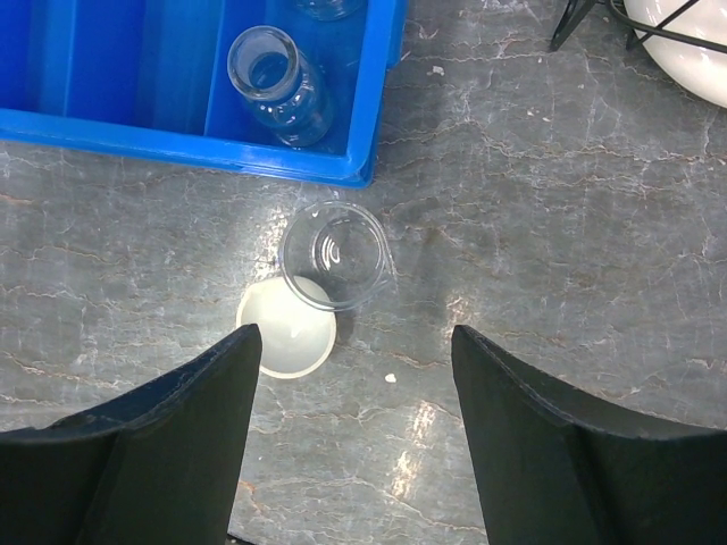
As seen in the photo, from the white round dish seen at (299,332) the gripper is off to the right.
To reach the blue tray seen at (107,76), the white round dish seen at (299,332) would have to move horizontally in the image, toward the left.
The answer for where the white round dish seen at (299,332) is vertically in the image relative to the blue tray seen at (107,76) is down.
